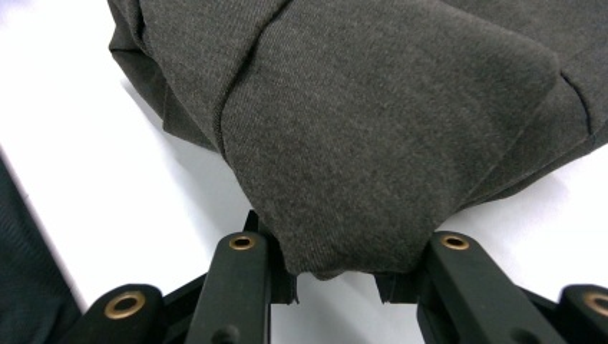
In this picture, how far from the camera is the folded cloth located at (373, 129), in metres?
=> 0.069
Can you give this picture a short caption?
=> Black gripper at the edge of a dark grey cloth
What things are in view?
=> Dark grey fabric, black gripper fingers, a white surface
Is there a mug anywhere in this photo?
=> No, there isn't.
